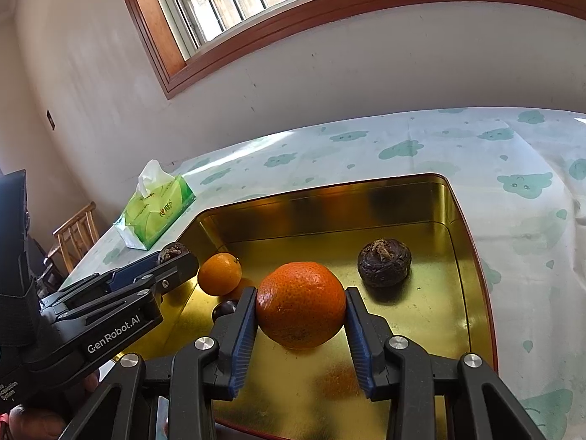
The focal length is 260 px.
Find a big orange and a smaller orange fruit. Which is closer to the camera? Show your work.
Big orange: pixel (301, 303), depth: about 9.8 cm
Smaller orange fruit: pixel (219, 275), depth: about 20.4 cm
Comparison: 9.8 < 20.4
Closer: big orange
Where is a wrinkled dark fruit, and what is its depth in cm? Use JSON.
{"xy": [385, 261], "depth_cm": 15.9}
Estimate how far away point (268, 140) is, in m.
0.539
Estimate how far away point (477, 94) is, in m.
0.404
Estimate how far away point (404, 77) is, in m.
0.461
